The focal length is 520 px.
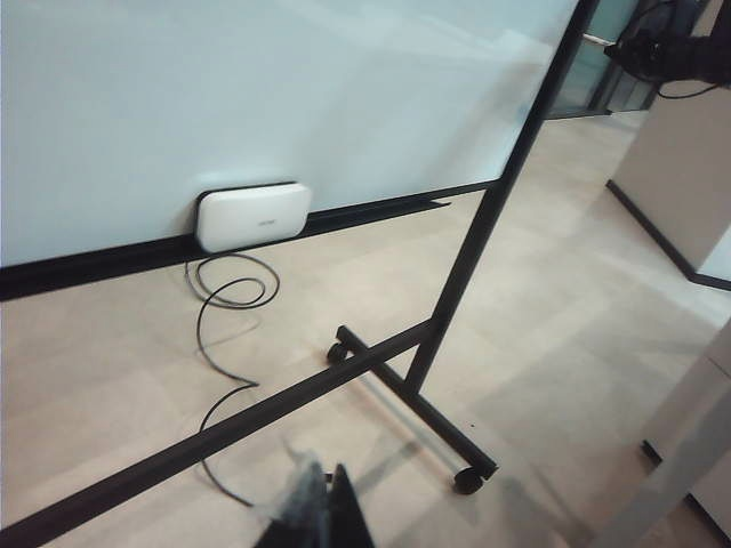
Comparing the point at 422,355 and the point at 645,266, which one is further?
the point at 645,266

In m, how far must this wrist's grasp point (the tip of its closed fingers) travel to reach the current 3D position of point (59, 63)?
0.39

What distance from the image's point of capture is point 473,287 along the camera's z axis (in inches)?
77.25

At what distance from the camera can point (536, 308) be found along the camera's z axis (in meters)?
1.94

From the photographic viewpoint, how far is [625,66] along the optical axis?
2.531 ft

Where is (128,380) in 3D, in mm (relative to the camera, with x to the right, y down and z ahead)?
(-574, 245, 1212)

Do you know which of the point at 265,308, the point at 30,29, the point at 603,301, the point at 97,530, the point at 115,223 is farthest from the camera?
the point at 603,301

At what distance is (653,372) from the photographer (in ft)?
5.82

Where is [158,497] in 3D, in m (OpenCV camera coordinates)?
(-0.419, 0.428, 1.005)

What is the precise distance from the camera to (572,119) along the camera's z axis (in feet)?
16.00

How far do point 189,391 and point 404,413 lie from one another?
0.53 meters

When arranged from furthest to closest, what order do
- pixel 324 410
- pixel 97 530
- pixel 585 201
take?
pixel 585 201
pixel 324 410
pixel 97 530

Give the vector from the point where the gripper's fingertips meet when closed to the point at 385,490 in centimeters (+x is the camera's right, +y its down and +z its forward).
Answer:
(3.1, 43.2, 104.2)

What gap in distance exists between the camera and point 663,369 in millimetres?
1803

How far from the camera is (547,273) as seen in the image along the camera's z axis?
7.233 ft

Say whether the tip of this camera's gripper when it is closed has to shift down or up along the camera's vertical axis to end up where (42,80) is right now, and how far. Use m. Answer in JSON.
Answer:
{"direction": "up", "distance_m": 0.175}

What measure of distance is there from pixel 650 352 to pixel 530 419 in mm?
727

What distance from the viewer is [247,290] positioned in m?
1.60

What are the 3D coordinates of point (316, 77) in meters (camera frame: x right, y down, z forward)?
(-0.059, -0.202, 0.528)

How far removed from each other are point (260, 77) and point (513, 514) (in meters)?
1.07

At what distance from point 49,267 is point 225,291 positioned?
114.4 centimetres

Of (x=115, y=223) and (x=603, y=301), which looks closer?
(x=115, y=223)

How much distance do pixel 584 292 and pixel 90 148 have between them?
6.693ft

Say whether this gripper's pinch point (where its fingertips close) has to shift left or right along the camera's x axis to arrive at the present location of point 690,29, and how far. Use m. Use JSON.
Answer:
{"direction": "right", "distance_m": 0.450}

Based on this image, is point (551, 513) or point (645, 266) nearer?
point (551, 513)

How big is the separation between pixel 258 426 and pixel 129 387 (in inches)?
20.96

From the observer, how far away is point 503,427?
1384mm
